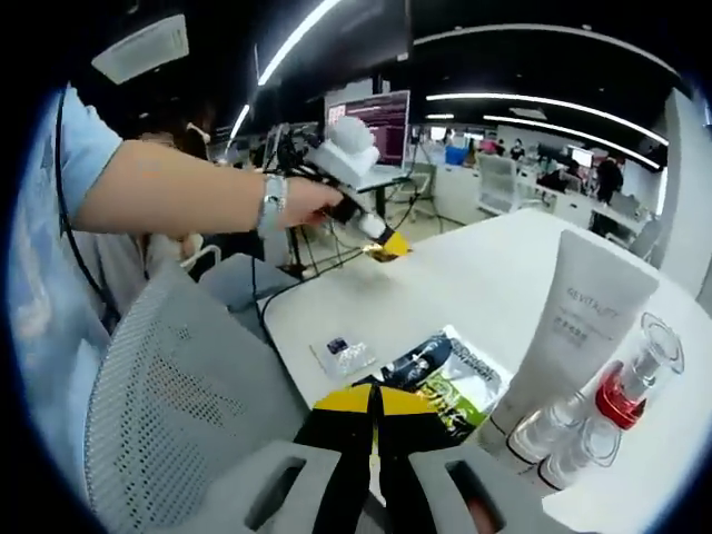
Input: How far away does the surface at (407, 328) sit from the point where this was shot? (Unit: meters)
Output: 0.299 m
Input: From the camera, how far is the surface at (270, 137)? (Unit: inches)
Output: 44.6 in
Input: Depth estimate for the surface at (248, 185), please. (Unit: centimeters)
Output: 19.5 cm
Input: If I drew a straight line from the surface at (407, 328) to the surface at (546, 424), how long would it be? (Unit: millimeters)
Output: 228 mm
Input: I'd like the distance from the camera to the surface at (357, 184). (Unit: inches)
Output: 10.0 in
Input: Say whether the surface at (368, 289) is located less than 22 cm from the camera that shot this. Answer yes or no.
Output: no
